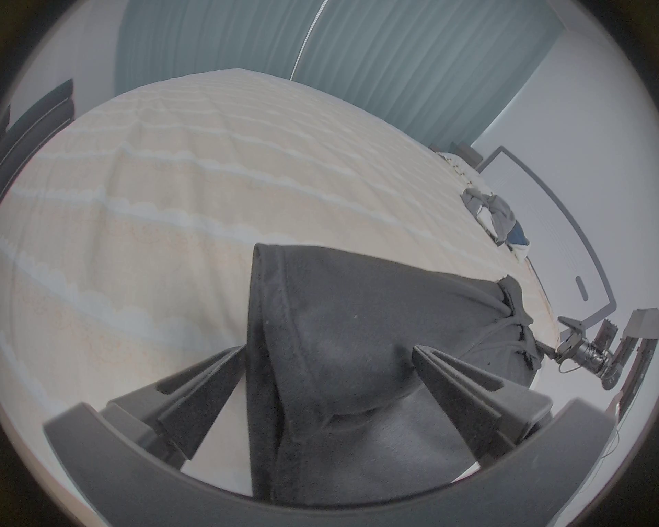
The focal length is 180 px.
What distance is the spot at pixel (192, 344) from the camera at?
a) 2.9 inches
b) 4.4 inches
a
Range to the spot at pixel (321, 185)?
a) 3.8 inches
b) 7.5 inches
b
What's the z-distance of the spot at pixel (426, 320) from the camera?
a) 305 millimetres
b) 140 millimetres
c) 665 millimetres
b
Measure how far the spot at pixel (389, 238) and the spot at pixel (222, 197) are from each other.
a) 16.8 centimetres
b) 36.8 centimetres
a
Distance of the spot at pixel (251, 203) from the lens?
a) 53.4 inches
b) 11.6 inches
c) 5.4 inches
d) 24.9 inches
c
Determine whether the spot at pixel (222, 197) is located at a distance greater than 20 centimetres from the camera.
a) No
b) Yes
a
